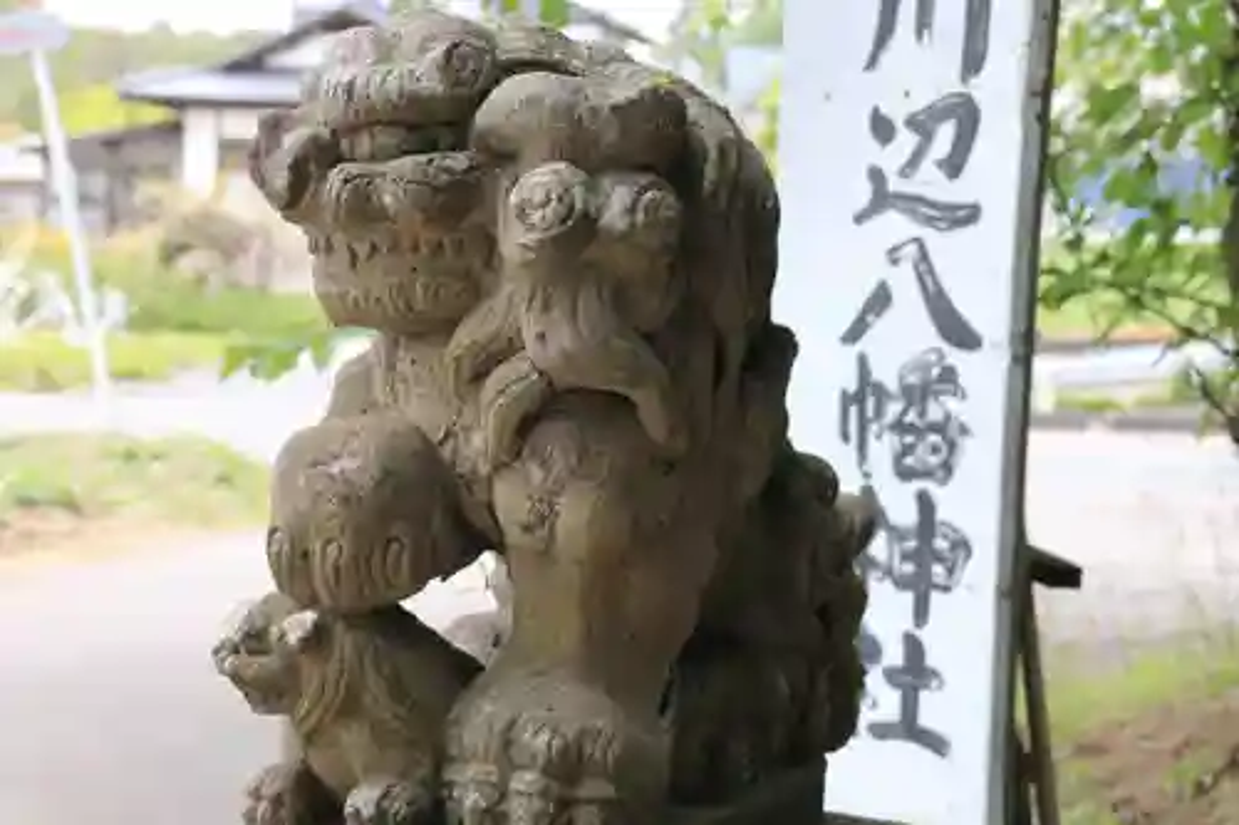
**need width of the small lion cub statue @ (345, 709)
Give it in m.**
The small lion cub statue @ (345, 709): about 0.20 meters.

